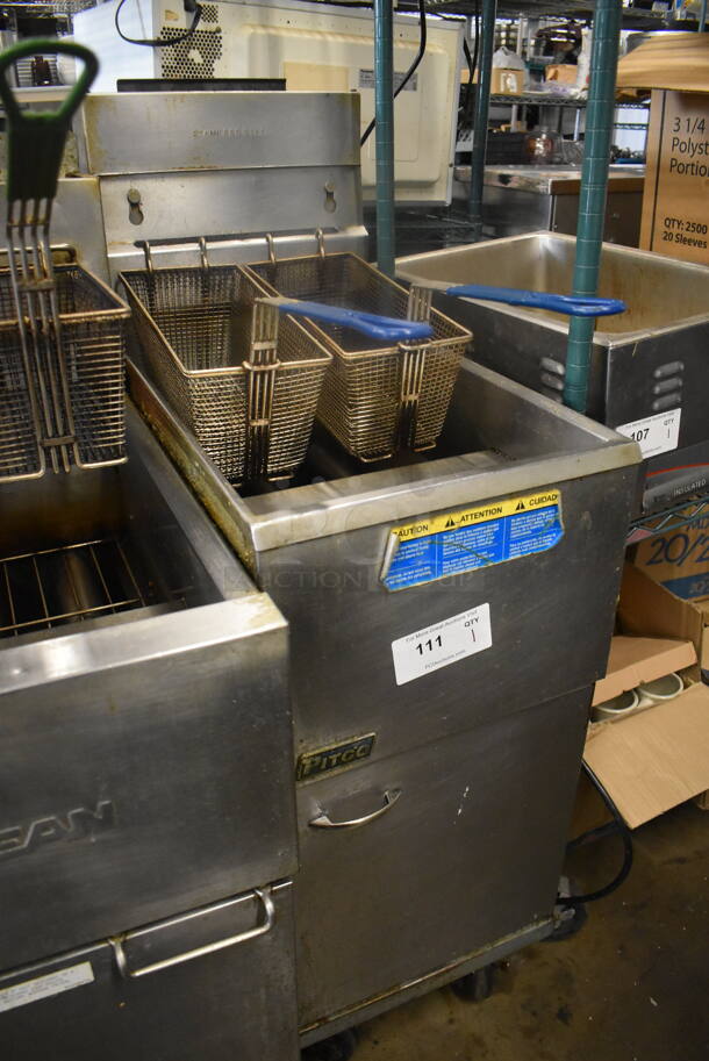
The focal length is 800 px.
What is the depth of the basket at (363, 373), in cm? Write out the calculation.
Opposite edges: (247, 267), (436, 444)
Real span ≈ 34.7 cm
Span in pixels = √((436 - 247)² + (444 - 267)²) = 259 px
Distance = focal length × real span / span in pixels = 800 × 34.7 / 259 = 107.2 cm
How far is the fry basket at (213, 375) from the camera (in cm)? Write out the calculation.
Opposite edges: (127, 271), (287, 477)
Real span ≈ 33.4 cm
Span in pixels = √((287 - 127)² + (477 - 271)²) = 261 px
Distance = focal length × real span / span in pixels = 800 × 33.4 / 261 = 102.4 cm
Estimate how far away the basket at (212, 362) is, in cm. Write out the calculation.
Opposite edges: (129, 271), (288, 477)
Real span ≈ 33.3 cm
Span in pixels = √((288 - 129)² + (477 - 271)²) = 260 px
Distance = focal length × real span / span in pixels = 800 × 33.3 / 260 = 102.5 cm
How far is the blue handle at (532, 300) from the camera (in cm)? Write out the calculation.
Opposite edges: (440, 292), (625, 310)
Real span ≈ 16.3 cm
Span in pixels = √((625 - 440)² + (310 - 292)²) = 186 px
Distance = focal length × real span / span in pixels = 800 × 16.3 / 186 = 70.1 cm
